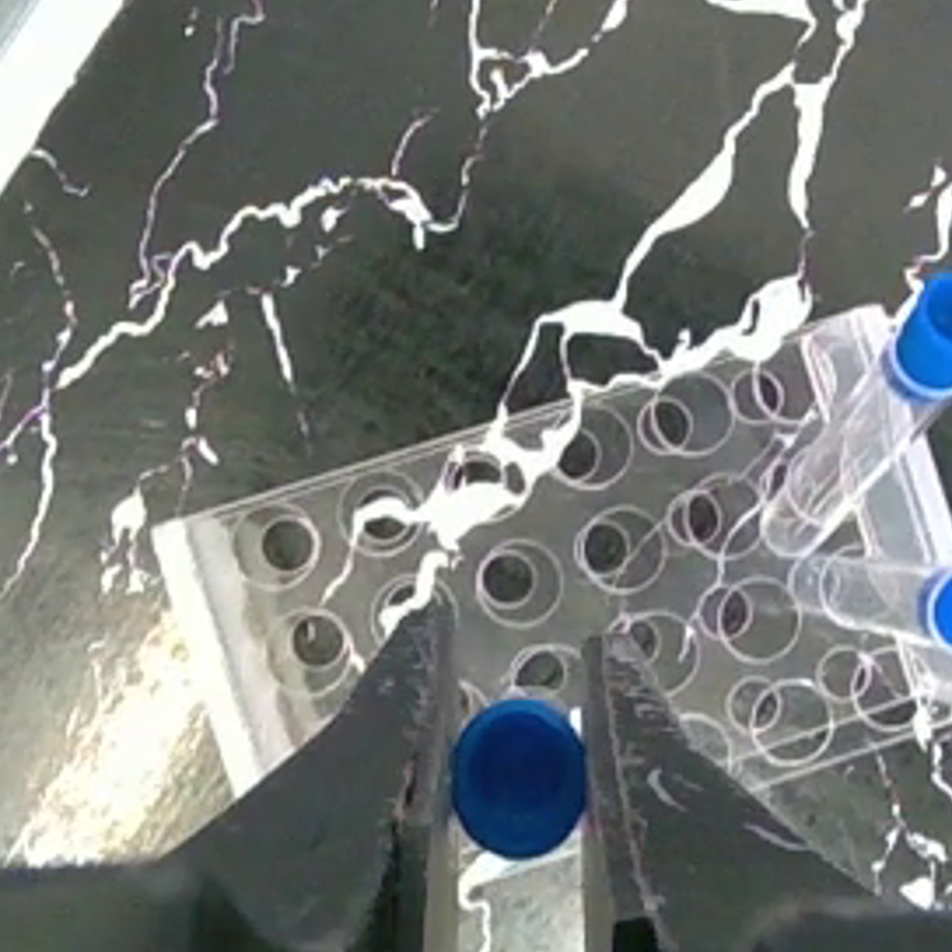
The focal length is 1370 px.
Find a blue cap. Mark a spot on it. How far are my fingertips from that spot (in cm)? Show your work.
Where the fingertips would meet: pixel (533, 666), depth ≈ 14.9 cm
Blue cap: pixel (519, 754), depth ≈ 12.6 cm
Ahead = object depth - fingertip depth = 12.6 - 14.9 = -2.3 cm
Right of the fingertips ≈ -0.1 cm
Down from the fingertips ≈ 0.5 cm
Straight-line distance = sqrt(ahead^2 + right^2 + down^2) = sqrt((-2.3)^2 + (-0.1)^2 + 0.5^2) = 2.4 cm
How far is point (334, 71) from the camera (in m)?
0.268
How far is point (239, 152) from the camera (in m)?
0.266
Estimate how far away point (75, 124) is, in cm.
26.3
